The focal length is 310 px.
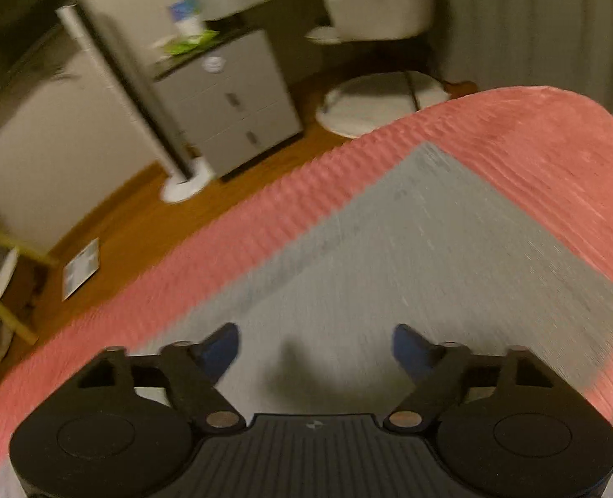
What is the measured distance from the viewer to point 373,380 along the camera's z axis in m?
0.187

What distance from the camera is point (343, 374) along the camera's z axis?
195 mm

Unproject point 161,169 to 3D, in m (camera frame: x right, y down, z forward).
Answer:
(-0.773, -0.422, 1.491)

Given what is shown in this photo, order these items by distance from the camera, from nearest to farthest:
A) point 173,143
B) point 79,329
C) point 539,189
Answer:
point 539,189, point 79,329, point 173,143

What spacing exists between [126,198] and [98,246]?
1.031ft

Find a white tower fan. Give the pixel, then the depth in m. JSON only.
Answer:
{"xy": [143, 111], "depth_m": 1.033}

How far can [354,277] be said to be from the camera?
0.236m

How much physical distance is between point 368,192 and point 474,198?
0.096 m

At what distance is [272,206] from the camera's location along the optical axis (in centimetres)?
30.6

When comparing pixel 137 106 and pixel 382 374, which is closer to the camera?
pixel 382 374

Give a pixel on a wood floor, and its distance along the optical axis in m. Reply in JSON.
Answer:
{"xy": [135, 219], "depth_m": 1.349}

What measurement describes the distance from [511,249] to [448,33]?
4.306ft

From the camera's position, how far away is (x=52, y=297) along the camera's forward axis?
125.8 centimetres

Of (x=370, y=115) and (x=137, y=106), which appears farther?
(x=370, y=115)

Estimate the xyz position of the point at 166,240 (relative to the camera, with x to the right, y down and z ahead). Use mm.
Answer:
(-565, -37, 1171)

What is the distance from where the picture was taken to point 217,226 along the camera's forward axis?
31.2cm

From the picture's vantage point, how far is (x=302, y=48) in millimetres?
1200

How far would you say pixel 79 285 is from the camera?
121.2 centimetres

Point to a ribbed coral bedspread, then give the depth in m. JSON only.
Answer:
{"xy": [519, 139], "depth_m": 0.256}

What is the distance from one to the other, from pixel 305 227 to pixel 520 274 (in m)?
0.185
